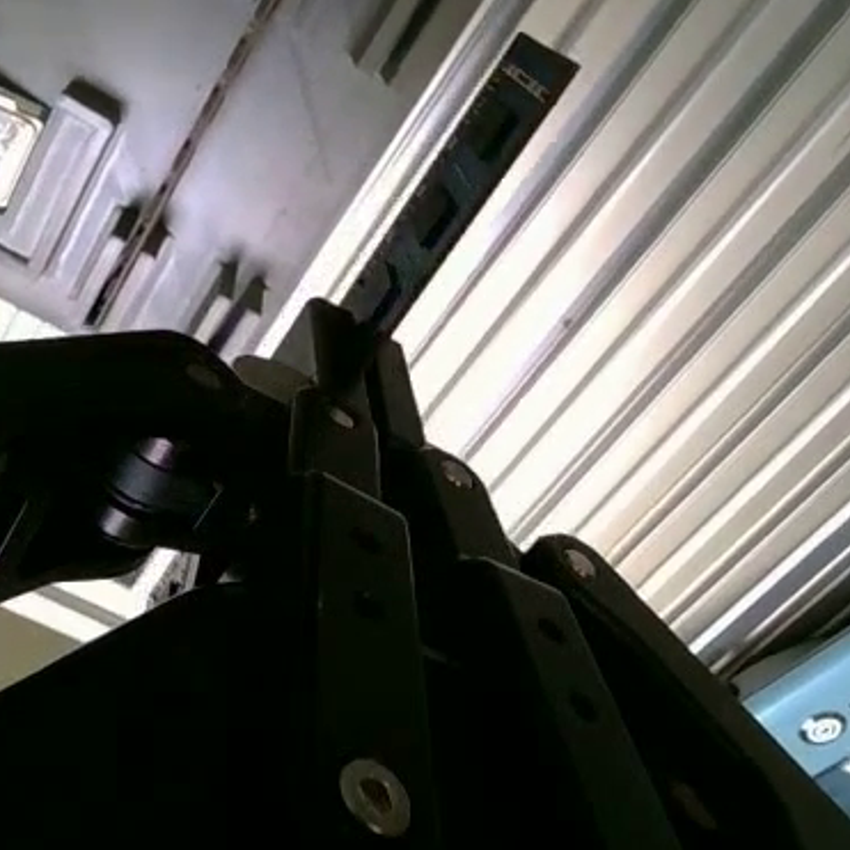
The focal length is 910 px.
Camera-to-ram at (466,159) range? 141 millimetres
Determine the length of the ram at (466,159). 51 millimetres
